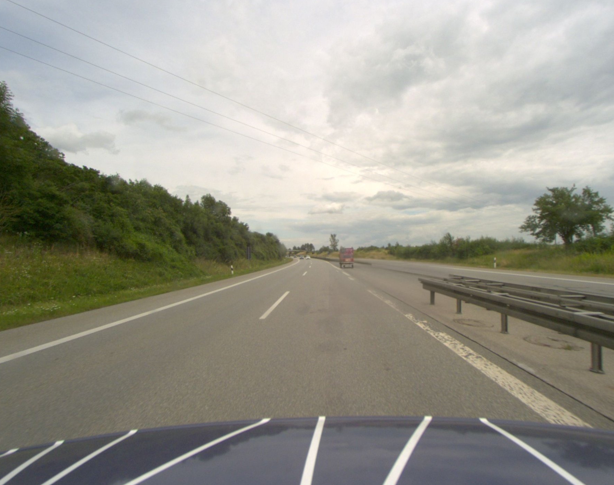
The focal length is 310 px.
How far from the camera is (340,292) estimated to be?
44.2 ft

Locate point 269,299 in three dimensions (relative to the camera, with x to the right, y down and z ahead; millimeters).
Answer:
(-1467, 2276, 12385)

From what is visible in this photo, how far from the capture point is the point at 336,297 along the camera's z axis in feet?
39.2

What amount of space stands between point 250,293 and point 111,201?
1602 cm

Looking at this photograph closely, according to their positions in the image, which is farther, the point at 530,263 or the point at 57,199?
the point at 530,263

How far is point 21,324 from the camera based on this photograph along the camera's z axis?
28.0ft

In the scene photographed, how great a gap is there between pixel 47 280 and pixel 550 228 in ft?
130

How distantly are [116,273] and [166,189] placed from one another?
17052mm

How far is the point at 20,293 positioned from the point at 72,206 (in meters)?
11.4

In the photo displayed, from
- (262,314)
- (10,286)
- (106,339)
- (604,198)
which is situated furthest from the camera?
(604,198)

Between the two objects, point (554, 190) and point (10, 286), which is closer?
point (10, 286)

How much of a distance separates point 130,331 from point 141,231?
68.6ft

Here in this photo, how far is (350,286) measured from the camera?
1563 cm

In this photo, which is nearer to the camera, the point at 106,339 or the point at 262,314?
the point at 106,339

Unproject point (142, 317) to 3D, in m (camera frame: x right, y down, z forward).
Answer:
(-4.80, 2.25, 9.38)

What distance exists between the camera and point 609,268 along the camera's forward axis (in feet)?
67.7

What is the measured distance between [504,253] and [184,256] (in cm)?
3712

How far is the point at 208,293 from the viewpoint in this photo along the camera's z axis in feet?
51.1

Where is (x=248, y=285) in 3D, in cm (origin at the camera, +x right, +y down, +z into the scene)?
(-354, 265, 1922)

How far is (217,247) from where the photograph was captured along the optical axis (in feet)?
133

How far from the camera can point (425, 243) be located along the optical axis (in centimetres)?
6357

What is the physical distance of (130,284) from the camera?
1945 centimetres

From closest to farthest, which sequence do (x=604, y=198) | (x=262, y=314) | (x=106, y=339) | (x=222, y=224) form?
(x=106, y=339)
(x=262, y=314)
(x=604, y=198)
(x=222, y=224)
